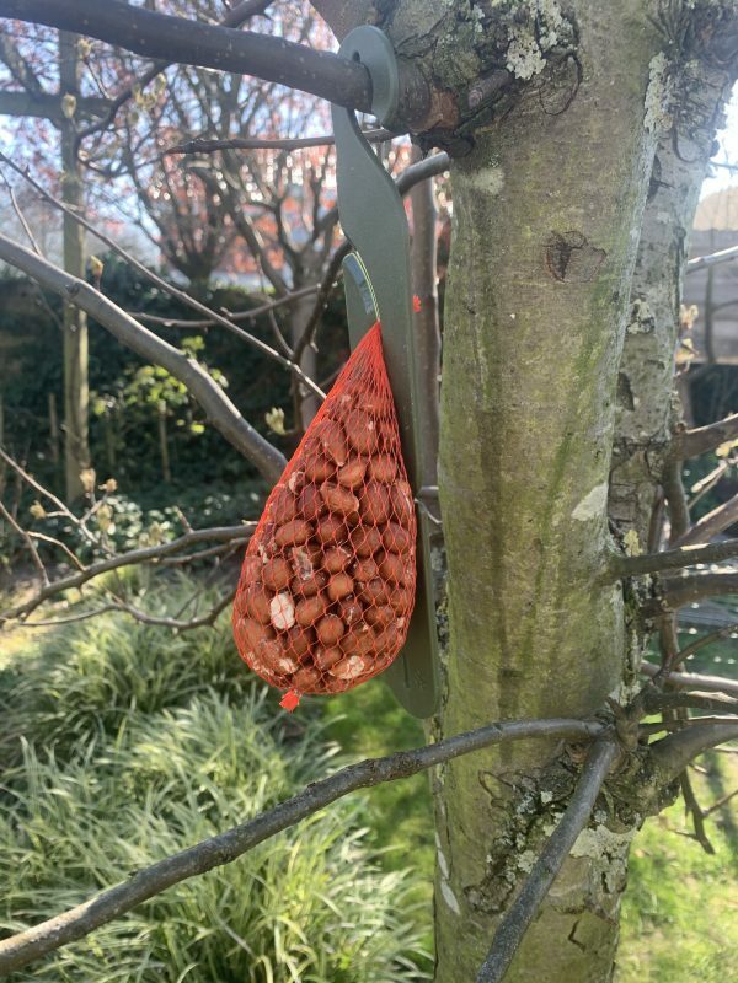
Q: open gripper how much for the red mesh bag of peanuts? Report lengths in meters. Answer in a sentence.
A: I'd put it at 0.075 metres.
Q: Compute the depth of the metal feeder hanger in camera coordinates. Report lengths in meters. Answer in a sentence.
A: That's 0.432 metres.
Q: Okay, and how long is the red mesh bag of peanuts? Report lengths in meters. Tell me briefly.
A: close to 0.184 metres
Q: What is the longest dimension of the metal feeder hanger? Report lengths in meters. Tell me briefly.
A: Somewhere around 0.306 metres.
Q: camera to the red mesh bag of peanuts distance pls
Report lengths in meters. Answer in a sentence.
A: I'd say 0.453 metres.
